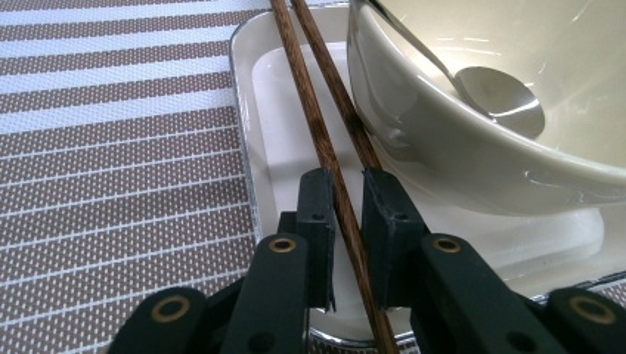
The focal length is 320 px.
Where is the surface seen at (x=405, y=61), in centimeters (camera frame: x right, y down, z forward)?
(2.0, -2.6, 7.2)

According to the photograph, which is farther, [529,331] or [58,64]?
[58,64]

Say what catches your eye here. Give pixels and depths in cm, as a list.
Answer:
- metal spoon (498, 92): 14.3 cm
- cream bowl (443, 148): 8.0 cm
- white square plate (285, 111): 14.7 cm

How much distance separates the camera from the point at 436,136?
7.8 cm

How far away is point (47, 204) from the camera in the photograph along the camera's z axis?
118mm

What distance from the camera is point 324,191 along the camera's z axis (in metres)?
0.089

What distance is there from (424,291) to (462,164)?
3.3 centimetres

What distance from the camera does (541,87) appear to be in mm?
144

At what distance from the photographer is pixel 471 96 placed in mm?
135

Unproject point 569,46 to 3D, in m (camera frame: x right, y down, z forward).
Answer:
(0.107, -0.055, 0.133)

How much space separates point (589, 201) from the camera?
7.8 cm

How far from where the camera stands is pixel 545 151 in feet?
0.208

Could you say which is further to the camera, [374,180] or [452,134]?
[374,180]

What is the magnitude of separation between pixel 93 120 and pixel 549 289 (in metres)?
0.196

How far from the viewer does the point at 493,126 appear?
2.56 inches

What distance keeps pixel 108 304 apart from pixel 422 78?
0.379ft

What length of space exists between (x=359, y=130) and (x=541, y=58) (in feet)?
0.313
